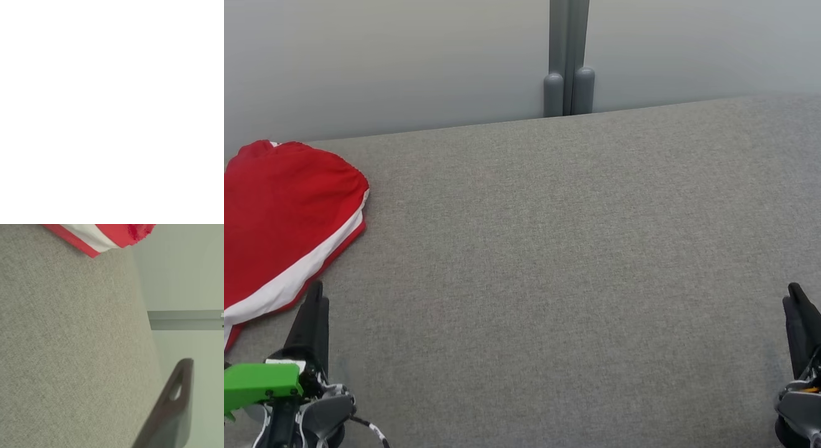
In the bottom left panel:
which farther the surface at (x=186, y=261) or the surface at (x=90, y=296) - The surface at (x=186, y=261)
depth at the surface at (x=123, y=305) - 30.6 centimetres
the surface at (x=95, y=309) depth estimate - 25.9 centimetres
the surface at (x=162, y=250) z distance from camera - 67.6 centimetres
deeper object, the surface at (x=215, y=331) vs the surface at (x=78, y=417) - The surface at (x=215, y=331)
